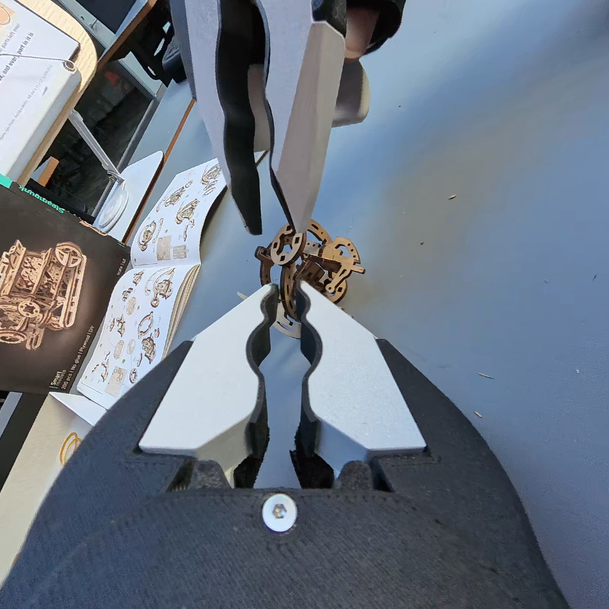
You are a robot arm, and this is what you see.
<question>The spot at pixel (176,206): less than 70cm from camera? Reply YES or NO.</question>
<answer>YES.</answer>
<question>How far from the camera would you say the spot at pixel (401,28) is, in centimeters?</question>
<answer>25.5cm.</answer>
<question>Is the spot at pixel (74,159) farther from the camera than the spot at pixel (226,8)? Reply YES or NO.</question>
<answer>YES.</answer>
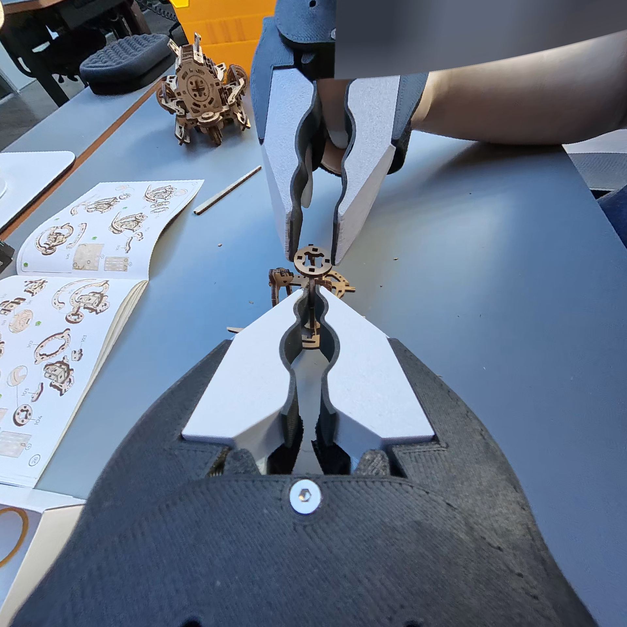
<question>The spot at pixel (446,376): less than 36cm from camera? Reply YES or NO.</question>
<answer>YES.</answer>
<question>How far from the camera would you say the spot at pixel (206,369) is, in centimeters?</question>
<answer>8.3cm.</answer>
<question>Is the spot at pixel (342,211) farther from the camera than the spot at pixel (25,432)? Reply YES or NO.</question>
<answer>NO.</answer>
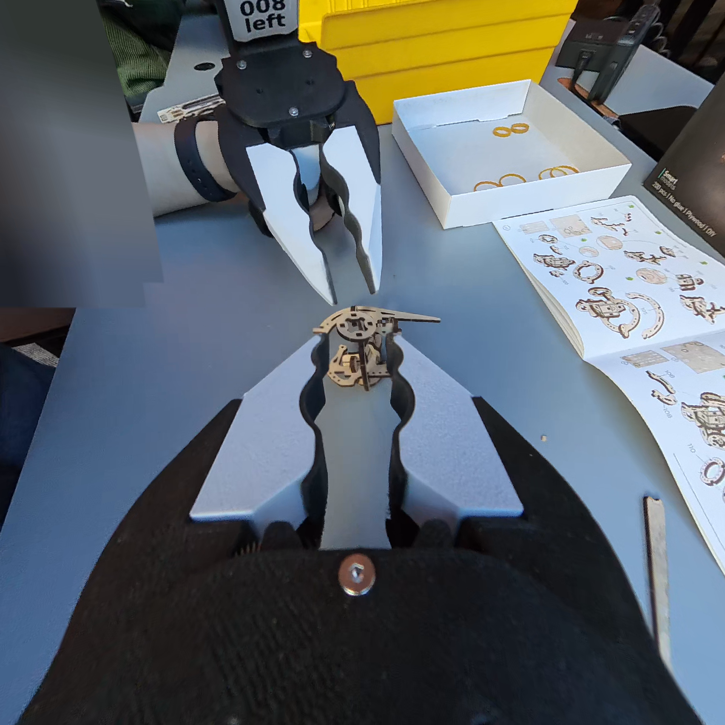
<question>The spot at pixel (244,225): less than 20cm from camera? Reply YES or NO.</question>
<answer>NO.</answer>
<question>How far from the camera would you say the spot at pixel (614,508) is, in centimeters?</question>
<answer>17.0cm.</answer>
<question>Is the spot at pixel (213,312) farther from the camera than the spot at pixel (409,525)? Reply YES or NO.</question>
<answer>YES.</answer>
